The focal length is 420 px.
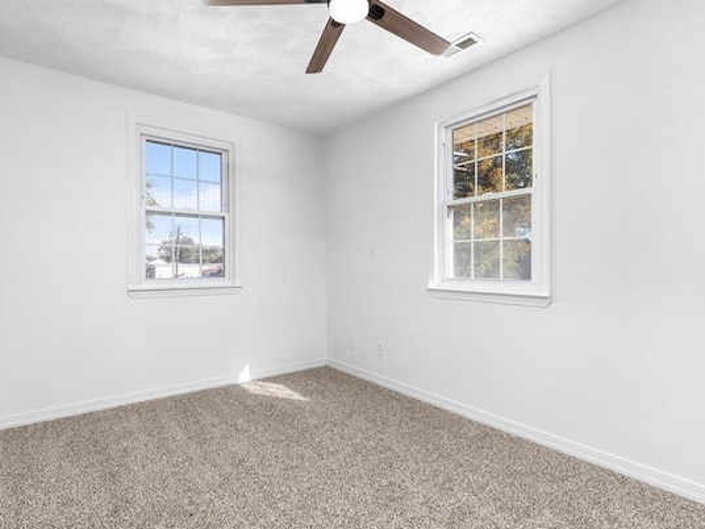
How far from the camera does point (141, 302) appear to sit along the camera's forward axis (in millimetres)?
3484

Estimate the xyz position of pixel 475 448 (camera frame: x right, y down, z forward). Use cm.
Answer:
(77, 115, 261)

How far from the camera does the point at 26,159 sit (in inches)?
117

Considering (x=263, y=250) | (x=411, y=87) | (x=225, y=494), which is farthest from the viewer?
(x=263, y=250)

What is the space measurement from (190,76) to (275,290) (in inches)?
83.0

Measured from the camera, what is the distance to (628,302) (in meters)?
2.32

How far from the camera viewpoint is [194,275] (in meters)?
3.89

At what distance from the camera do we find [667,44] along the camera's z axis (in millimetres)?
2178

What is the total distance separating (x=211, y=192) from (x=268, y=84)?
4.01 ft

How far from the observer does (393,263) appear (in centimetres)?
385

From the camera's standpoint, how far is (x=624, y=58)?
2.34 m

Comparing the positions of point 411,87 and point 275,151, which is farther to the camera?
point 275,151

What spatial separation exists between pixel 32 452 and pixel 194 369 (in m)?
1.38

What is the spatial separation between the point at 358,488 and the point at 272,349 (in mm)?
2356

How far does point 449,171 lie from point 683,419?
2.21 metres

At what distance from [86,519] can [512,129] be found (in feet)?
10.9

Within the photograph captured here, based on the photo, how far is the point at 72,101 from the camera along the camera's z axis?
3160mm

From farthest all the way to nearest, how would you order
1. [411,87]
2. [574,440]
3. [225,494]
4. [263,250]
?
[263,250]
[411,87]
[574,440]
[225,494]

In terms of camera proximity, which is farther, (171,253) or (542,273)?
(171,253)

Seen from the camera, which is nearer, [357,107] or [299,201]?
[357,107]

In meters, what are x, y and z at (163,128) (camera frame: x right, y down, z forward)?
(-1.64, -1.18, 3.61)

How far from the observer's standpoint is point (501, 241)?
9.93 feet

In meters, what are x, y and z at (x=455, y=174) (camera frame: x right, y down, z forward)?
(0.84, -0.73, 3.41)
